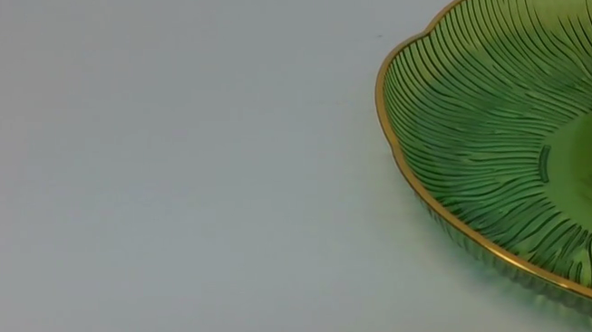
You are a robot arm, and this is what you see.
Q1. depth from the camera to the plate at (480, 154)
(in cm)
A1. About 36.9 centimeters.

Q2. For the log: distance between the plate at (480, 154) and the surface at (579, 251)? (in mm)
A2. Somewhere around 66 millimeters.

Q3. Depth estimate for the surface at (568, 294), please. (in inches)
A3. I'd estimate 10.6 inches.

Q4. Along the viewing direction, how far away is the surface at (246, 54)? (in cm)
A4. Looks like 45.6 centimeters.

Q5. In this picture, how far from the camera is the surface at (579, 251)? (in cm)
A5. 32.4 centimeters from the camera.

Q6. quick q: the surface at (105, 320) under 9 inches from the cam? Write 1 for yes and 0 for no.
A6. 0

